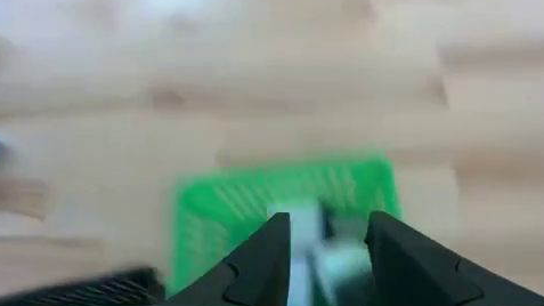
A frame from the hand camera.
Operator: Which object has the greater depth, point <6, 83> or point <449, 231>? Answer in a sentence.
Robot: The more distant is point <6, 83>.
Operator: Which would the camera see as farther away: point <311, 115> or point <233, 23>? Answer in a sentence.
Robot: Point <233, 23> is more distant.
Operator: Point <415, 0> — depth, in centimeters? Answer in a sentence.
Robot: I'd say 26.9 cm.
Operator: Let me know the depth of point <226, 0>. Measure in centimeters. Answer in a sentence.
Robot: I'd estimate 30.9 cm.
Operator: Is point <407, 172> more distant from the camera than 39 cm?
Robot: Nope.
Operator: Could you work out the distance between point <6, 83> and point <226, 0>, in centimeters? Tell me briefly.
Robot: Straight line: 20.0 cm.
